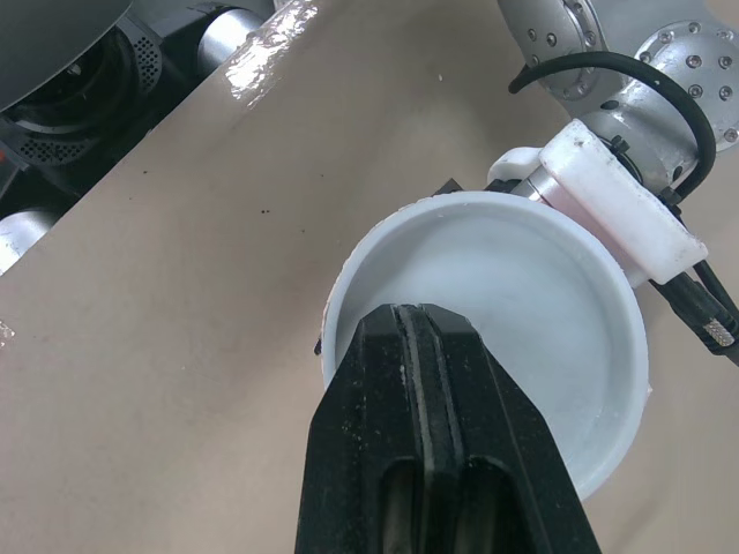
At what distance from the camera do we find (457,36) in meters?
0.25

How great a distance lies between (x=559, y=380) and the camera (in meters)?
0.10

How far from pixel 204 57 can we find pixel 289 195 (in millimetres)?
187

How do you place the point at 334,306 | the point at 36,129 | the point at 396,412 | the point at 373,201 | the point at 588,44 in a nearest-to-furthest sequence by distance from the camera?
the point at 396,412 → the point at 334,306 → the point at 588,44 → the point at 373,201 → the point at 36,129

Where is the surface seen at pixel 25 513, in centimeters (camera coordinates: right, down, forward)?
(-15.2, 10.3, 19.8)

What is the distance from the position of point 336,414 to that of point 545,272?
5.9 centimetres

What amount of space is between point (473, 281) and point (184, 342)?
161mm

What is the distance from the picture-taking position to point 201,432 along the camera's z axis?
20.9 cm

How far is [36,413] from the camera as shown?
8.01 inches

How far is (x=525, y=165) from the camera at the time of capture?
15.1 cm

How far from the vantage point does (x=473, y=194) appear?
9.2 centimetres

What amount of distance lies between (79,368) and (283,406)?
0.314ft

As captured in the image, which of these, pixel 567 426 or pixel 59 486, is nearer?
pixel 567 426

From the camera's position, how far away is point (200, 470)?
0.21m

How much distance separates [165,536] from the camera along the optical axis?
20.1 centimetres

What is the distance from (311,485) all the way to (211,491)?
0.18 metres

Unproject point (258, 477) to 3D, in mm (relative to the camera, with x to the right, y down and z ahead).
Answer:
(-53, 92, 209)

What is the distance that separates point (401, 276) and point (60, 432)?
0.19 meters

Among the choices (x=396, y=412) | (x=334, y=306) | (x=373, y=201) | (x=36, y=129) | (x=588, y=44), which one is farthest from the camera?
(x=36, y=129)

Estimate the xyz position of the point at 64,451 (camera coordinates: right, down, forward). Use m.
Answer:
(-0.139, 0.079, 0.202)

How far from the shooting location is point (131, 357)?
21.1 cm

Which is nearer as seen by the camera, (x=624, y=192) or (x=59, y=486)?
(x=624, y=192)

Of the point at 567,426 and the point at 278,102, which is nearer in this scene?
the point at 567,426
